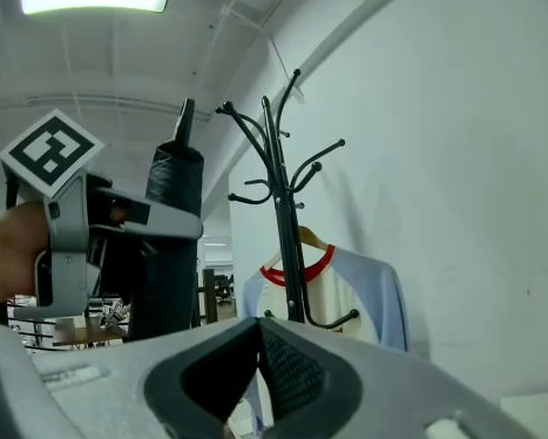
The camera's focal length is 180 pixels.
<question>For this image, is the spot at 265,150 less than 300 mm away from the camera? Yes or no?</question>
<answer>No.</answer>
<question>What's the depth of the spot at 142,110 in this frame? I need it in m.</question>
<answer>Roughly 2.026 m.</answer>
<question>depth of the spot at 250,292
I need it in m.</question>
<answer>Roughly 0.540 m.</answer>
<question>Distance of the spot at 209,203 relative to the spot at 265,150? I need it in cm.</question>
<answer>Roughly 226.1 cm.</answer>
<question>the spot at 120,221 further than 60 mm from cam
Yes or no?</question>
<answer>Yes.</answer>
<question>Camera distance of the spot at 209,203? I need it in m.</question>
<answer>Roughly 2.551 m.</answer>
